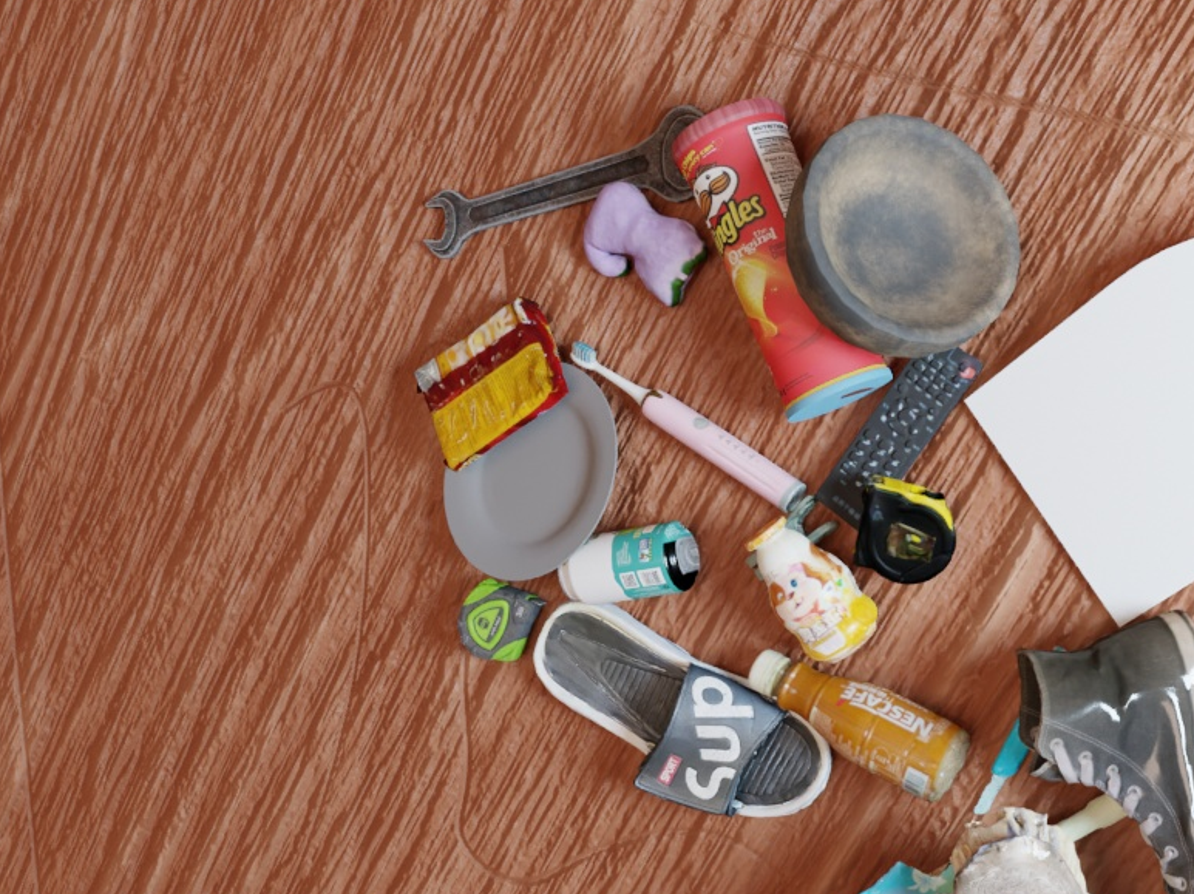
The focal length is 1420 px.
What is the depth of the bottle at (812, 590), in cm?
102.5
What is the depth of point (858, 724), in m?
1.002
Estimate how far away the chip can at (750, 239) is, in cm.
101.0
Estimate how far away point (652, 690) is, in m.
1.058
